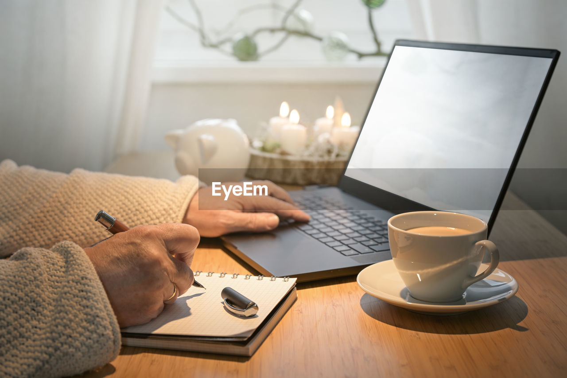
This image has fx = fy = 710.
The white coffee cup is at a depth of sixty-four centimetres.
In reality, the white coffee cup is ten centimetres wide.
Measured end to end, the laptop is approximately forty-five centimetres.
In the real world, the longest dimension of the white saucer is about fifteen centimetres.
Between the white coffee cup seen at (440, 253) and the laptop seen at (413, 156), the distance is thirty-three centimetres.
A straight line from the wicker basket seen at (295, 169) to the white saucer seen at (401, 297) would be fifty-six centimetres long.
